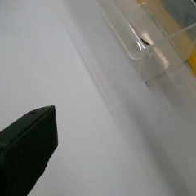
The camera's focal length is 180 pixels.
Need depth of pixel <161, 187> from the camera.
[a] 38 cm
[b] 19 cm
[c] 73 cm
[b]
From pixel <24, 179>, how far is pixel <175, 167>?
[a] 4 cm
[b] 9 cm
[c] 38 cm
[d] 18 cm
[d]
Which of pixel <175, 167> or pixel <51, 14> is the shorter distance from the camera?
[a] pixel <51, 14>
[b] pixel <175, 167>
[b]
